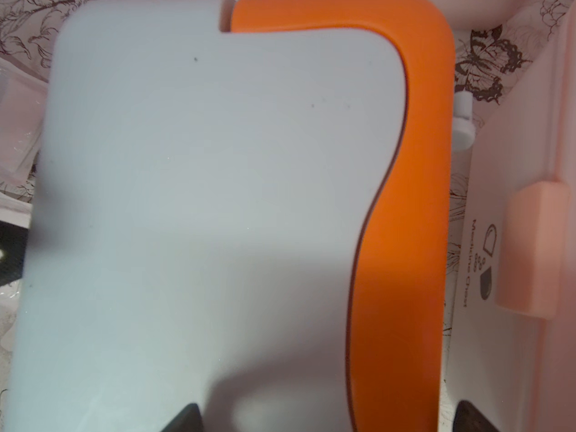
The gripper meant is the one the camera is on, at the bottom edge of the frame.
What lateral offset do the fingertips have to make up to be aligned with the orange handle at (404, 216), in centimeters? right by 2.2 centimeters
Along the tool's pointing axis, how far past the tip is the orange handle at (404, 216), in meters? roughly 0.023 meters
